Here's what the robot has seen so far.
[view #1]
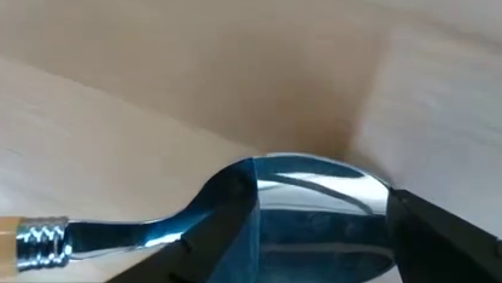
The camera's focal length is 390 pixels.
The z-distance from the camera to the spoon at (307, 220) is 10.3 centimeters.
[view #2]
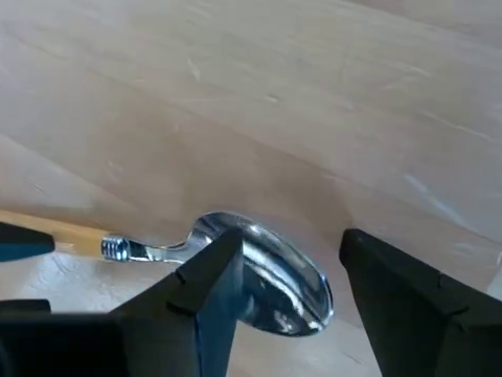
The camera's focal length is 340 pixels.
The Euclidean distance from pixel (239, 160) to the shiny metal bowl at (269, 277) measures 3.9 centimeters.
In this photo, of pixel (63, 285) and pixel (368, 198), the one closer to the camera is pixel (368, 198).
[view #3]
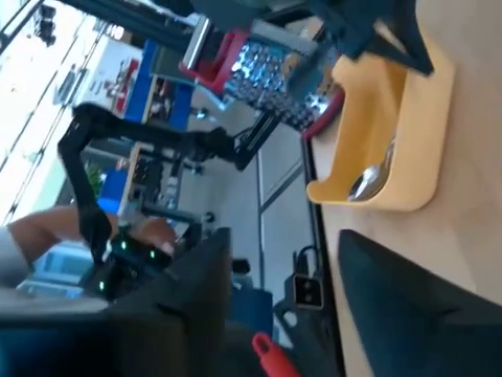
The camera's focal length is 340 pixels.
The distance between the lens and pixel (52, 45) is 427.1 centimeters.
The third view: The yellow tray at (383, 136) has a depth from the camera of 44.4 centimeters.
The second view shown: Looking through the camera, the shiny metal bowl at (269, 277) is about 10.9 centimeters away.
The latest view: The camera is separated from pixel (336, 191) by 46.7 centimeters.
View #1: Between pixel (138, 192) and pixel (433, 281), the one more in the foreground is pixel (433, 281).
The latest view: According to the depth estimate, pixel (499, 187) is 29.2 centimeters from the camera.
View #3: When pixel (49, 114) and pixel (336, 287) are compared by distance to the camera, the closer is pixel (336, 287).
